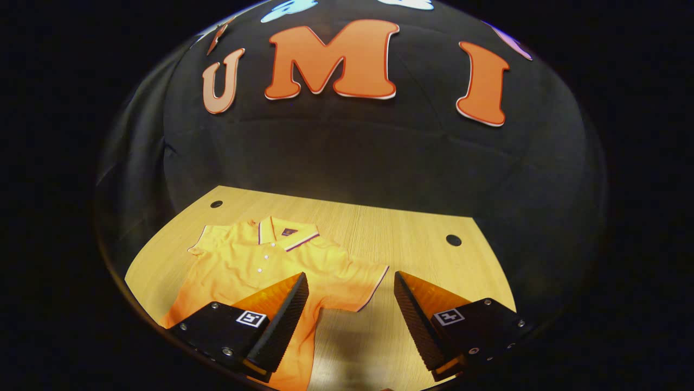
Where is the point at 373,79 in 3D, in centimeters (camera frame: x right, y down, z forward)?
(5.9, -31.7, 31.1)

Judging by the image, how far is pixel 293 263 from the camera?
13.39 inches

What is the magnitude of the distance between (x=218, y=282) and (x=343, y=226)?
36.5cm

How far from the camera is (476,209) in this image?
1.641ft

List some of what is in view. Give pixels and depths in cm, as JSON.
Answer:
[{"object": "wooden table", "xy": [401, 239], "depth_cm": 43.8}, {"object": "yellow polo shirt", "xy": [255, 266], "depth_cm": 31.8}]

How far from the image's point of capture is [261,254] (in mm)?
350

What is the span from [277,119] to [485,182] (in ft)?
2.190

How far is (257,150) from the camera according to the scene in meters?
0.507

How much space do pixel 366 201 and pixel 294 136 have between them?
0.321 m

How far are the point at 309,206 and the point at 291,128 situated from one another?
287 mm

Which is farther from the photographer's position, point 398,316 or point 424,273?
point 424,273

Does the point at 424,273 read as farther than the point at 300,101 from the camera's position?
No

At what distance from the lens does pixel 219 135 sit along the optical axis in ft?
1.597

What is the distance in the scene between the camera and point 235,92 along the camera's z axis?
363 mm

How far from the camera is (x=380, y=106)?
358mm

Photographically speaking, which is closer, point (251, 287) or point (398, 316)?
point (398, 316)

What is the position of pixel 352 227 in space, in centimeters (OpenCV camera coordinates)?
(1.2, 8.5, 48.0)

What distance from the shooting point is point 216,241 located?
1.197ft
